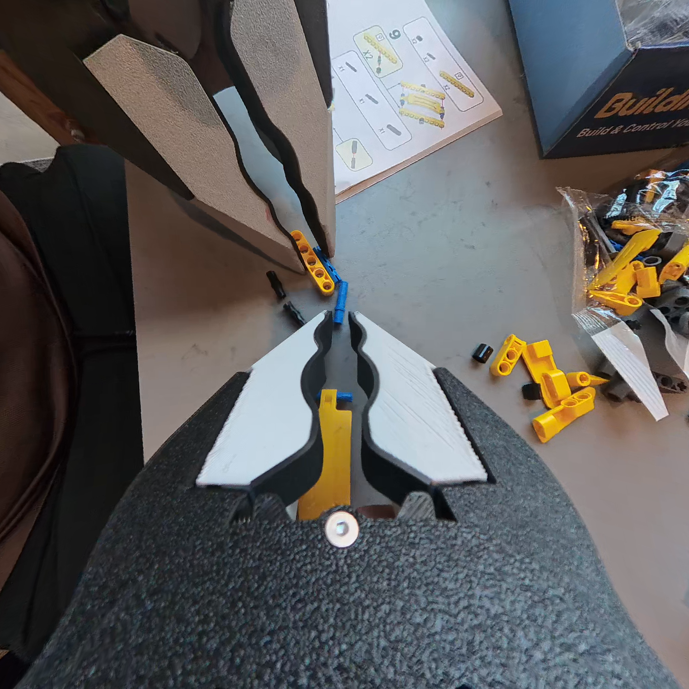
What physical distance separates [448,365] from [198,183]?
0.141 m

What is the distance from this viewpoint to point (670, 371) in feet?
0.519

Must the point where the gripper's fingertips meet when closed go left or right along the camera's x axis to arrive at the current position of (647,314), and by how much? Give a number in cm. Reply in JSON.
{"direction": "right", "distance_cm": 16.9}

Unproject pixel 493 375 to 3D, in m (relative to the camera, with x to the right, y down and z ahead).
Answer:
(0.082, 0.017, 0.158)

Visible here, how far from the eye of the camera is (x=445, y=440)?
2.87 inches

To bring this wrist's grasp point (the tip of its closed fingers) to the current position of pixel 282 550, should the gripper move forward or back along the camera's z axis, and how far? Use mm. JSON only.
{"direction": "back", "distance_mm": 104}

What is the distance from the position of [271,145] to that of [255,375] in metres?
0.128

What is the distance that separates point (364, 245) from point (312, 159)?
0.057 meters

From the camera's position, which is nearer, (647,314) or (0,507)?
(647,314)

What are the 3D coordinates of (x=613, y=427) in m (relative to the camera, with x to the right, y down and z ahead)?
(0.144, 0.044, 0.155)

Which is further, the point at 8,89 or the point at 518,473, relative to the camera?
the point at 8,89

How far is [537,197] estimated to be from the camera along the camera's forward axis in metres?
0.174

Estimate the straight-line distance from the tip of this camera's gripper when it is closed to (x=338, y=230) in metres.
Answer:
0.054

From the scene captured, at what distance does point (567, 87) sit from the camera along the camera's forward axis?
6.04 inches

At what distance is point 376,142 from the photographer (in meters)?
0.175

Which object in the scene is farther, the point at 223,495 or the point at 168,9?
the point at 168,9

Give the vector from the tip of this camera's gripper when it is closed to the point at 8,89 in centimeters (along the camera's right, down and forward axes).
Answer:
(-75.2, -55.6, 49.4)

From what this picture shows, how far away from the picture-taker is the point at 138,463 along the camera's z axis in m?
0.233

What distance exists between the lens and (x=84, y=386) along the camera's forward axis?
0.244m

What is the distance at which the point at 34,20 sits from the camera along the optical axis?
0.073 m

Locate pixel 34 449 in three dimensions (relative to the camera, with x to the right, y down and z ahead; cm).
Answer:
(-22.7, 7.6, 21.1)

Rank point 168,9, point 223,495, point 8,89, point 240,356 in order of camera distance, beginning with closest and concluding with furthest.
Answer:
point 223,495 < point 168,9 < point 240,356 < point 8,89

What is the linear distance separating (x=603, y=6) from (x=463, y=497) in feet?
0.716

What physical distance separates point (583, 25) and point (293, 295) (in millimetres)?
195

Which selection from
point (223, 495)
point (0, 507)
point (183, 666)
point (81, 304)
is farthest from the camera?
point (81, 304)

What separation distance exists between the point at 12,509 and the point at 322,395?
0.846 ft

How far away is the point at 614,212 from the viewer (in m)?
0.158
